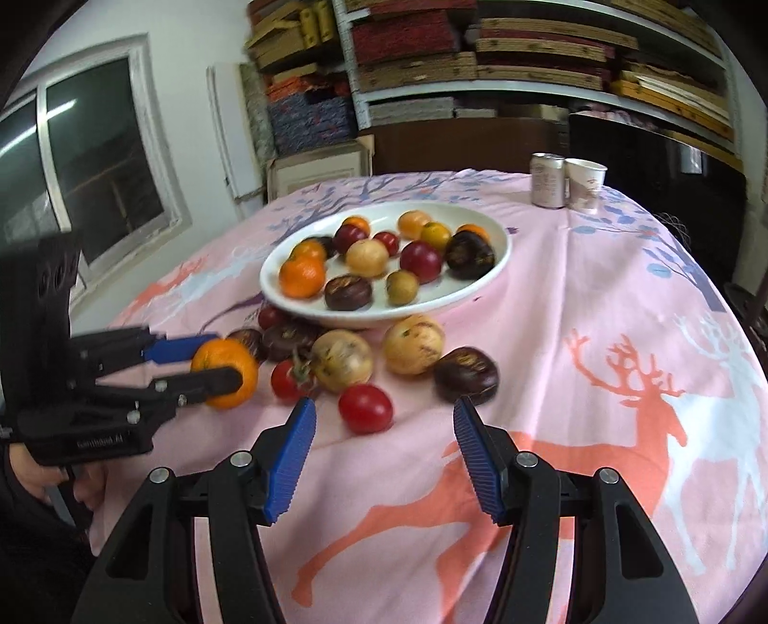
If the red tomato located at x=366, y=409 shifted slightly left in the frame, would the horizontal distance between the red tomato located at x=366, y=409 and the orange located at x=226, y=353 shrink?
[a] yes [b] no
a

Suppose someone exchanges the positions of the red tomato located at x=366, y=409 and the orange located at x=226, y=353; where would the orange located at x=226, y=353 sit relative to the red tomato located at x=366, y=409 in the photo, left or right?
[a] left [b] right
b

